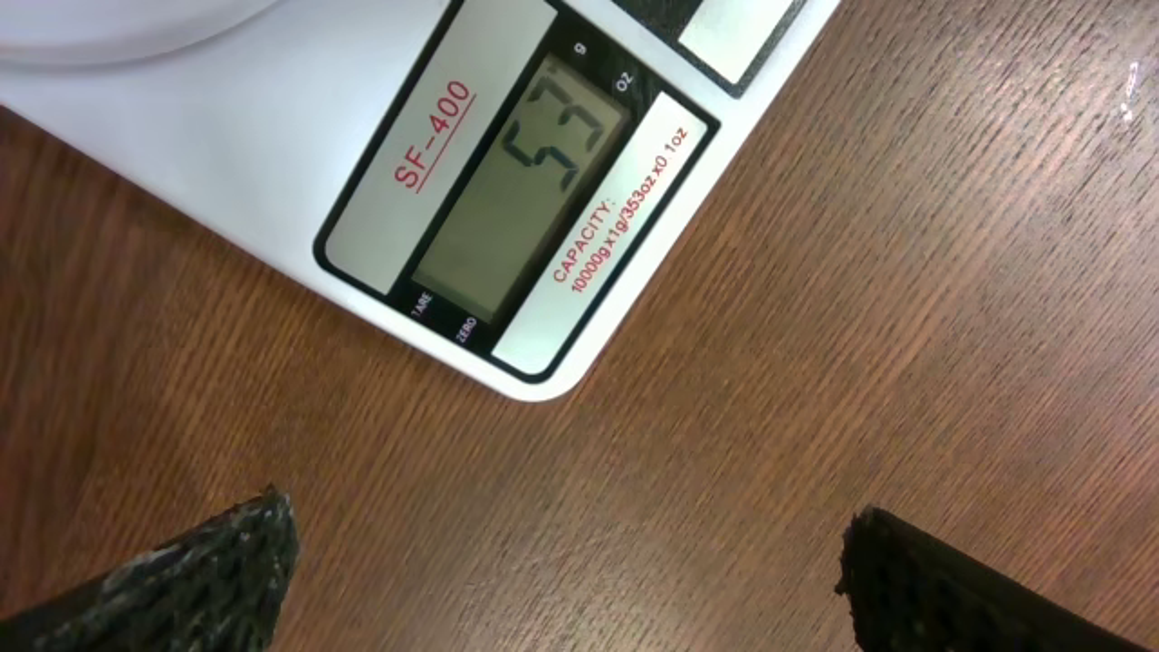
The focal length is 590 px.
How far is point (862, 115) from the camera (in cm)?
13.5
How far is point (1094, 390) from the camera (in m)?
0.153
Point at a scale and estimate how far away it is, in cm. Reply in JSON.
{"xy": [457, 154], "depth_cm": 11.5}
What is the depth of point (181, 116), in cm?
10.8
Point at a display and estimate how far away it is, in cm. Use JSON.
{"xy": [556, 138], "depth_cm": 11.7}
